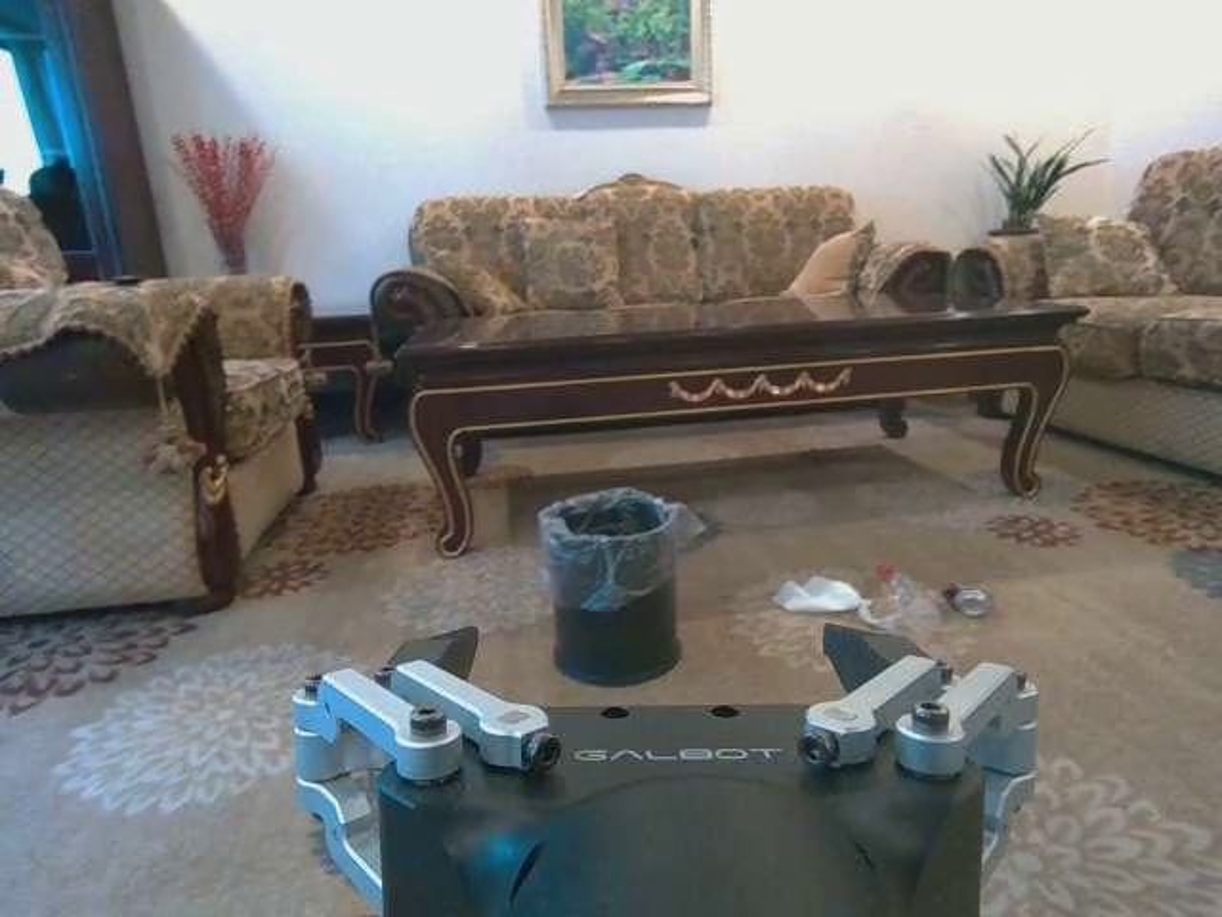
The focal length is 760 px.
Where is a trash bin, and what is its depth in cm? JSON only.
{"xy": [631, 612], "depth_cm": 121.9}
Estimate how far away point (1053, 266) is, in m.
2.68
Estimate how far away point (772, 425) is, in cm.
294.9
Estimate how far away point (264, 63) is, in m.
3.30
